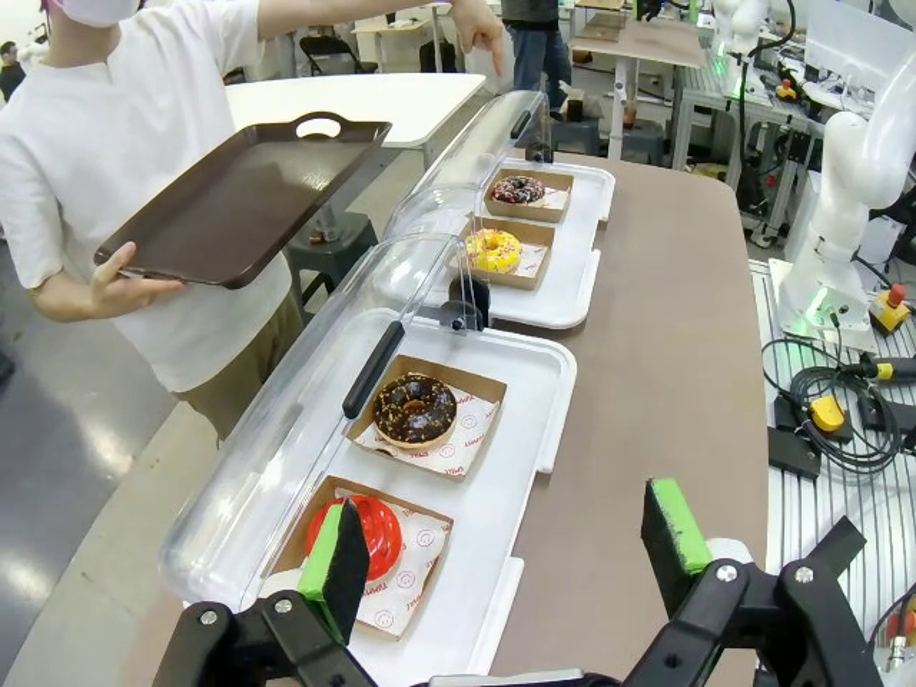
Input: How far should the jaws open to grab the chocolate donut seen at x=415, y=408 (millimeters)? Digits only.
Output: 89
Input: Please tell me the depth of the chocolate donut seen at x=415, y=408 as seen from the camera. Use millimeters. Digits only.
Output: 563
